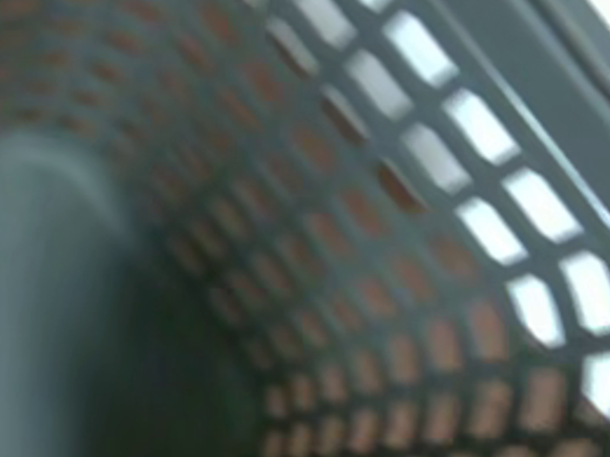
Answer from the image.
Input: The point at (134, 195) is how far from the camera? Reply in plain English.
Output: The point at (134, 195) has a depth from the camera of 415 mm.
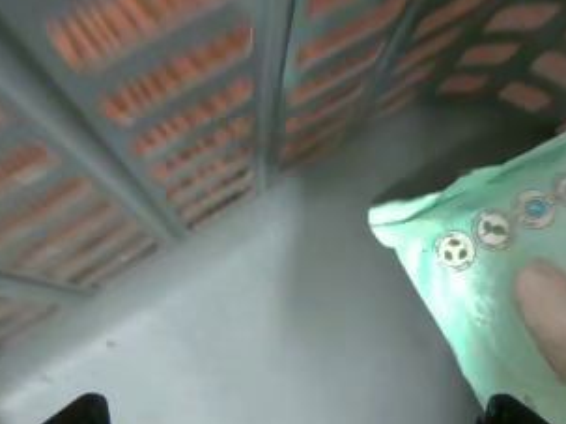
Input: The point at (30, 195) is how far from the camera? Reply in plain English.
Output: The point at (30, 195) has a depth from the camera of 100 mm.
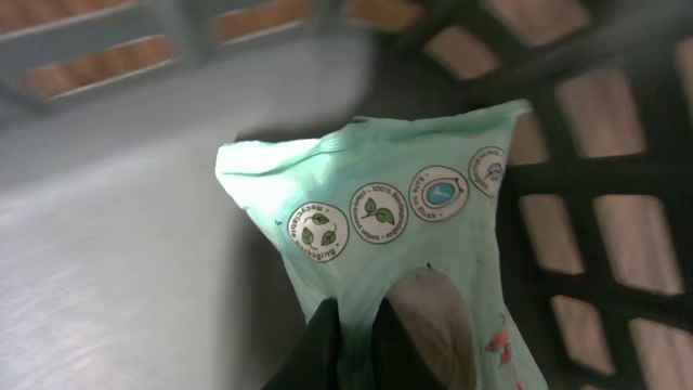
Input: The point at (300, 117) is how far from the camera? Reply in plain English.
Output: The point at (300, 117) has a depth from the camera of 100 mm.
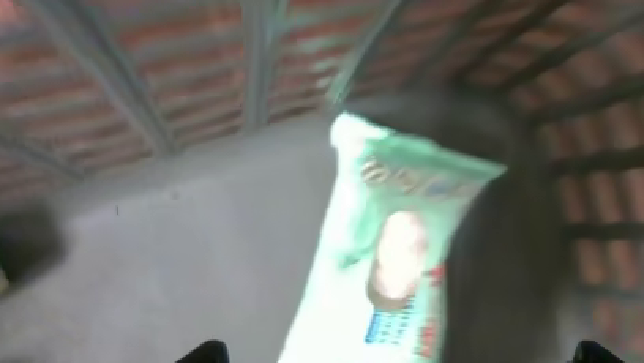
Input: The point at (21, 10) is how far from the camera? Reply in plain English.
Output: The point at (21, 10) has a depth from the camera of 86 mm.
